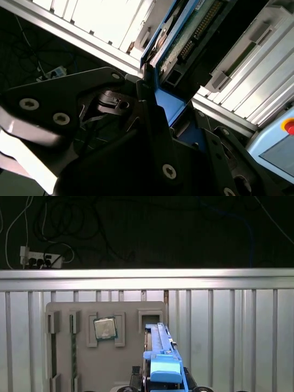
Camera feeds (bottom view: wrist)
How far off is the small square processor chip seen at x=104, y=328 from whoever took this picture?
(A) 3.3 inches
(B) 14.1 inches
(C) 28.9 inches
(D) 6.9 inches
B
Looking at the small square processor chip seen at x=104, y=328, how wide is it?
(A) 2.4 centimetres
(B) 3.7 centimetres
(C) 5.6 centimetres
B
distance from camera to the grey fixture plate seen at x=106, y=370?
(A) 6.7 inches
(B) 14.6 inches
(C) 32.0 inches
B
